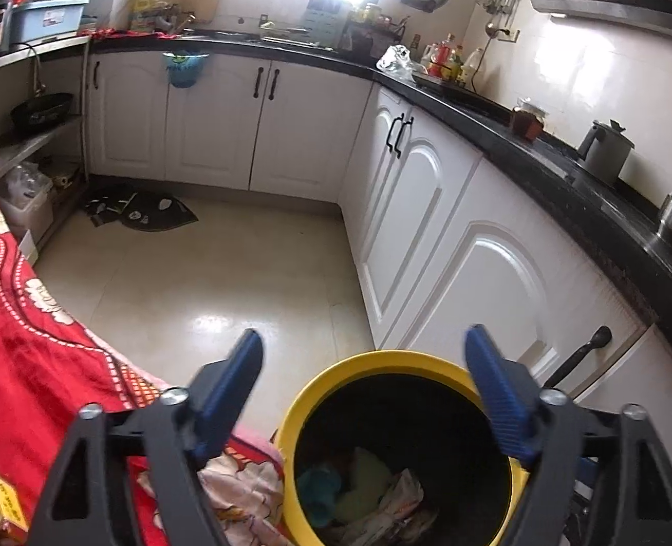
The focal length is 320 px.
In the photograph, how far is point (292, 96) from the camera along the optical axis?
109.7 centimetres

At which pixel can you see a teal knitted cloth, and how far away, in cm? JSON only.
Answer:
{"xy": [319, 488], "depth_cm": 37.9}

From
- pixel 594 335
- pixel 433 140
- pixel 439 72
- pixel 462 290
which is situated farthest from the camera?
pixel 439 72

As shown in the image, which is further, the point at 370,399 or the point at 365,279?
the point at 365,279

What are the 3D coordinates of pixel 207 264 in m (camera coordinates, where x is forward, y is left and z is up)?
(1.099, 0.474, 0.028)

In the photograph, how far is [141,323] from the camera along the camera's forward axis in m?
0.835

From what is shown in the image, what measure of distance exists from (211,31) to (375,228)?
54.82 inches

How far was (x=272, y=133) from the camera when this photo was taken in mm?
1190

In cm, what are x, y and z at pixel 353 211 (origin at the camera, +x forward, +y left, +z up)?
(121.6, -6.6, 24.0)

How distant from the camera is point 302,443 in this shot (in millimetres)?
270

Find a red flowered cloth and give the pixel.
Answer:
(1, 350)

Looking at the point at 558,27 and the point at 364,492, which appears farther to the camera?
the point at 558,27

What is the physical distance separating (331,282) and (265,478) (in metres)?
1.020

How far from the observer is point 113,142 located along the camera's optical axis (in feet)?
3.539

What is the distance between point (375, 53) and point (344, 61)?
476mm

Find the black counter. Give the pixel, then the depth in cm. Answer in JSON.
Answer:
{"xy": [592, 206], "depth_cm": 24.0}

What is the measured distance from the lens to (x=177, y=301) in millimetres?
941

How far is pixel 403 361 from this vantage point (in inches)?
13.31

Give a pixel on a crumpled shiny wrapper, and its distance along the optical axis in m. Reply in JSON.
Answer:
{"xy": [396, 499], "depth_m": 0.364}

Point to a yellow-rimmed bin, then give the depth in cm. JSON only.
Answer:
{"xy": [396, 357], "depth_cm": 33.8}

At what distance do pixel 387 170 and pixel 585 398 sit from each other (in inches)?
31.74

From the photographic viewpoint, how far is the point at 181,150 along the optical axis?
117.8cm
